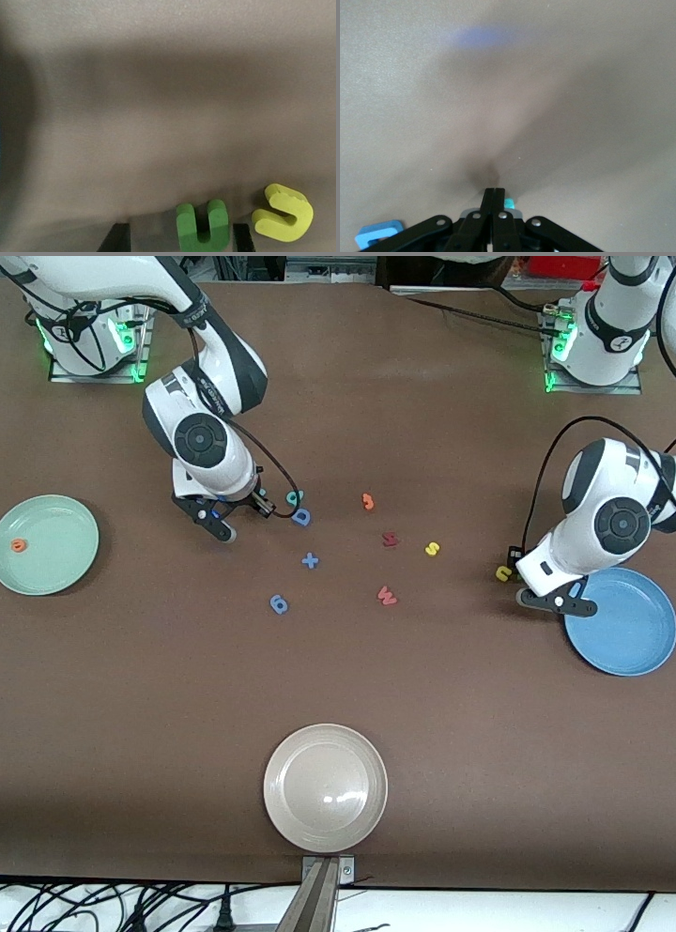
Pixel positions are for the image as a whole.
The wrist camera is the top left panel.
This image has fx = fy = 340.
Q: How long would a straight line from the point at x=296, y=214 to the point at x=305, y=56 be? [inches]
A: Approx. 3 in.
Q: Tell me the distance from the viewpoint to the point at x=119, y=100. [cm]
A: Approx. 14 cm.
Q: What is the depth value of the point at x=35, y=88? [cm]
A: Approx. 14 cm.
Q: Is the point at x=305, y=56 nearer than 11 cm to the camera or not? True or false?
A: False.
